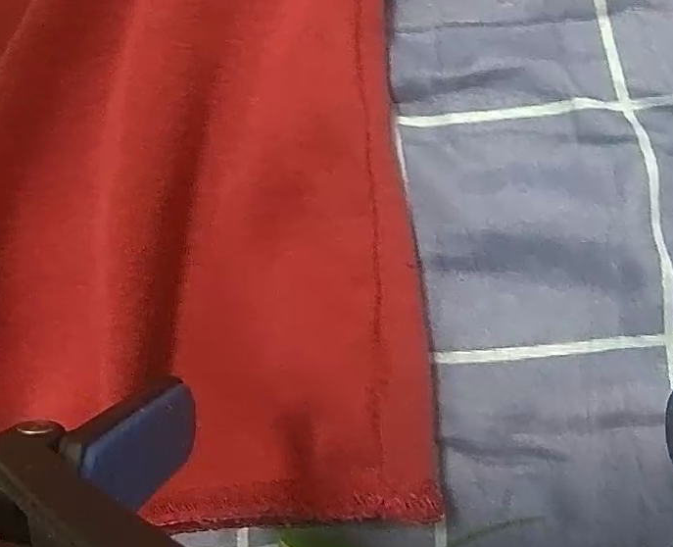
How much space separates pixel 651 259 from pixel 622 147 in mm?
33

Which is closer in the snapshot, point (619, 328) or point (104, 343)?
point (619, 328)

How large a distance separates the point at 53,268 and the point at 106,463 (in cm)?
14.6

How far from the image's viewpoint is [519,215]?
0.20 metres

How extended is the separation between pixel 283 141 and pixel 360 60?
0.108 ft

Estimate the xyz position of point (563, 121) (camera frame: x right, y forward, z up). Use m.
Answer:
(0.064, 0.197, 0.043)

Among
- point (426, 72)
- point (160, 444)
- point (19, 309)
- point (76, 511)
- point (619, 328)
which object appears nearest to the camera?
point (76, 511)

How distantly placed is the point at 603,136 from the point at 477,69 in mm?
42

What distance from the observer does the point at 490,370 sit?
19.6cm

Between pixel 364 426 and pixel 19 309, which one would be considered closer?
pixel 364 426

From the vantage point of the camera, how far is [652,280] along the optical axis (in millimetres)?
185

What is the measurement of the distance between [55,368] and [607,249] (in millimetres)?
176

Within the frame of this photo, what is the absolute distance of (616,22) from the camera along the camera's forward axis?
0.639ft

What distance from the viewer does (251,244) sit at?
0.21 m

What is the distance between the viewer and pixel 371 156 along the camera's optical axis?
8.09 inches

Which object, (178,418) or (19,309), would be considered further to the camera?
(19,309)

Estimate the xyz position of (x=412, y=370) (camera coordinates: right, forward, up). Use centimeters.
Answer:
(2.0, 19.5, -2.6)

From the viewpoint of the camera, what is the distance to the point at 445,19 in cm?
20.9

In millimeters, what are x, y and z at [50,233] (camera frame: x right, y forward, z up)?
(-97, 233, 12)

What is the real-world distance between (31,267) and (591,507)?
19.1 centimetres

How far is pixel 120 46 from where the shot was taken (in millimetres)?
230

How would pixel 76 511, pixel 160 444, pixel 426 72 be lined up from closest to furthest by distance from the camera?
pixel 76 511, pixel 160 444, pixel 426 72

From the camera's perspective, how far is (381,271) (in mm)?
201
